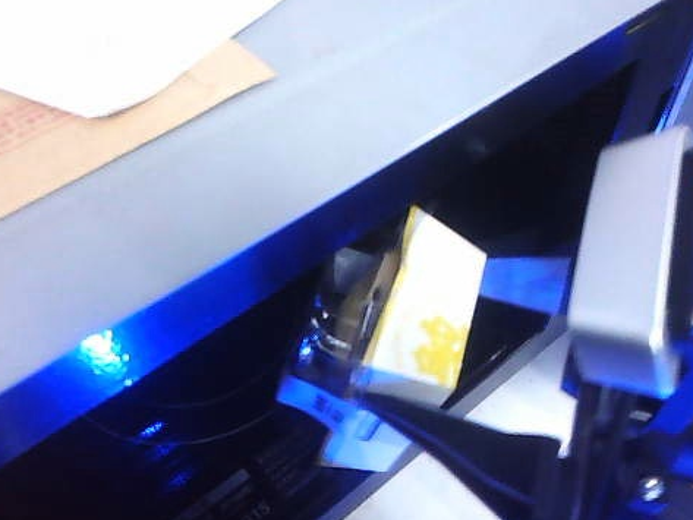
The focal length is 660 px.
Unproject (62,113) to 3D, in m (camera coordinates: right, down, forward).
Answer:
(-0.069, -0.035, 0.168)

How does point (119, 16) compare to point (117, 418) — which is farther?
point (117, 418)

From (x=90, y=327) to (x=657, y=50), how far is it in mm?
203

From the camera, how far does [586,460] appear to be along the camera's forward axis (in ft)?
0.704

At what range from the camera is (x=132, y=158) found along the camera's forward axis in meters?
0.160

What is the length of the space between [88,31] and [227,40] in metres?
0.037

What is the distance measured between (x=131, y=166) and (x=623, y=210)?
123 millimetres

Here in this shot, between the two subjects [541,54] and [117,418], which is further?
[117,418]

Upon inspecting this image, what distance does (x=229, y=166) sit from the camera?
0.519ft

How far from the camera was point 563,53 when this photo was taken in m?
0.184

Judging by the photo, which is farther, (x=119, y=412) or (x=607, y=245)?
(x=119, y=412)

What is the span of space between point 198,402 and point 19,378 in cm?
24.2

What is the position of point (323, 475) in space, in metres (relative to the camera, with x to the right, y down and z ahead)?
(-0.012, 0.108, 0.334)

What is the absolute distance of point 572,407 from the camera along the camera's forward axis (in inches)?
15.07

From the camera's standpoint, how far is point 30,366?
0.128 m

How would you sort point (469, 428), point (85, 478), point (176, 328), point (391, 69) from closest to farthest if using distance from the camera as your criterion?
1. point (176, 328)
2. point (391, 69)
3. point (469, 428)
4. point (85, 478)

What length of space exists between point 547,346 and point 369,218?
26.2 cm

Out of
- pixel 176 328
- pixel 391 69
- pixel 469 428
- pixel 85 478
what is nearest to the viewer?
pixel 176 328

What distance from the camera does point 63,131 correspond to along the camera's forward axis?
0.539ft

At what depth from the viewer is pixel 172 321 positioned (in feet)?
0.474

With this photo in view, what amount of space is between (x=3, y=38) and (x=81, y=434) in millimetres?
228

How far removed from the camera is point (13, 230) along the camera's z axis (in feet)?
0.483

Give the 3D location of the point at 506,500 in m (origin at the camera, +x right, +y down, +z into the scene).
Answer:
(0.051, 0.077, 0.210)
